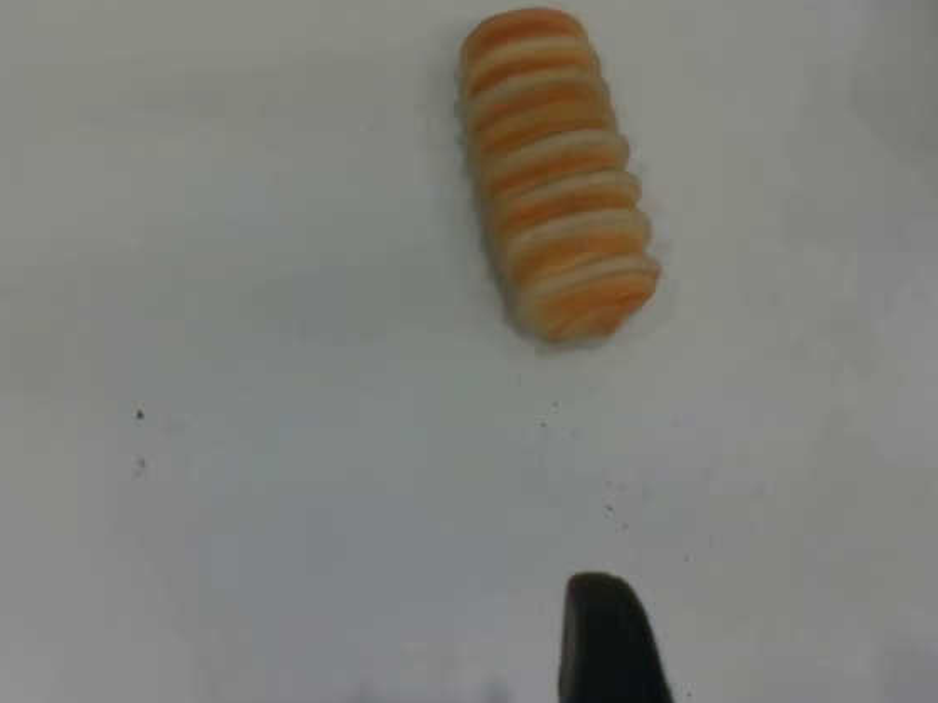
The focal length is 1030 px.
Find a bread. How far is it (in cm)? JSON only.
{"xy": [558, 197], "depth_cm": 40.5}
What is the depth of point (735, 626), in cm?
39.7
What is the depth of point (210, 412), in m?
0.420
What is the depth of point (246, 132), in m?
0.457
